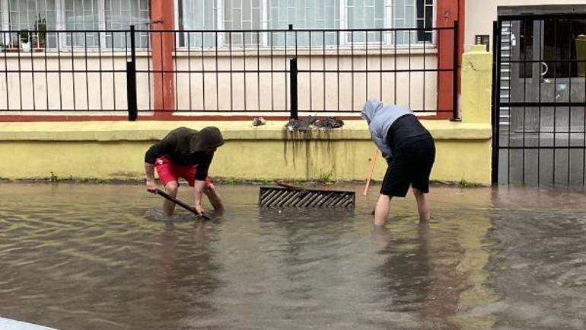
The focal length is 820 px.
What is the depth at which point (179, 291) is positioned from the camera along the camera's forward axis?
5590mm

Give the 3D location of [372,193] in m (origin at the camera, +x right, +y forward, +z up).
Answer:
(0.96, 9.91, -0.34)

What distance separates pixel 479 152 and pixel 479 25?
316cm

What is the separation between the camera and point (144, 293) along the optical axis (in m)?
5.52

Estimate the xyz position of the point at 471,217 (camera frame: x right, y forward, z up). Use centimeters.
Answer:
(182, 834, -53)

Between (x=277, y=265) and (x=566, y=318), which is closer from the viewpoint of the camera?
(x=566, y=318)

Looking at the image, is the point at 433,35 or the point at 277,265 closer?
the point at 277,265

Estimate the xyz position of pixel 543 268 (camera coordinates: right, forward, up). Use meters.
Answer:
(1.88, 6.14, -0.78)

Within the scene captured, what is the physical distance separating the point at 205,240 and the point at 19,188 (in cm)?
405

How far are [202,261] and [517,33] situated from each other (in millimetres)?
7985

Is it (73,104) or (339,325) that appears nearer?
(339,325)

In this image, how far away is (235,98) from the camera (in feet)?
40.1

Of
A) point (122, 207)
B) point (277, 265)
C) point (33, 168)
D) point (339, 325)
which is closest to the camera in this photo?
point (339, 325)

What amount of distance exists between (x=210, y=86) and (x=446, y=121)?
361 centimetres

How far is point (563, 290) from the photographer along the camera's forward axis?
552 centimetres

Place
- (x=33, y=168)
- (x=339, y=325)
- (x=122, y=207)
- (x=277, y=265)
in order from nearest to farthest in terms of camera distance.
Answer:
(x=339, y=325) < (x=277, y=265) < (x=122, y=207) < (x=33, y=168)

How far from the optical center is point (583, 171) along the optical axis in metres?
11.3

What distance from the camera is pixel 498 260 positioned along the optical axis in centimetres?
643

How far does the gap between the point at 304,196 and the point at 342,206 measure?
0.43 meters

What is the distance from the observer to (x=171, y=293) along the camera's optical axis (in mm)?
5531

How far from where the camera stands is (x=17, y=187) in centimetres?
1032

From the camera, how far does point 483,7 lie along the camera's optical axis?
499 inches

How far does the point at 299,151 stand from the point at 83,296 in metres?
5.41
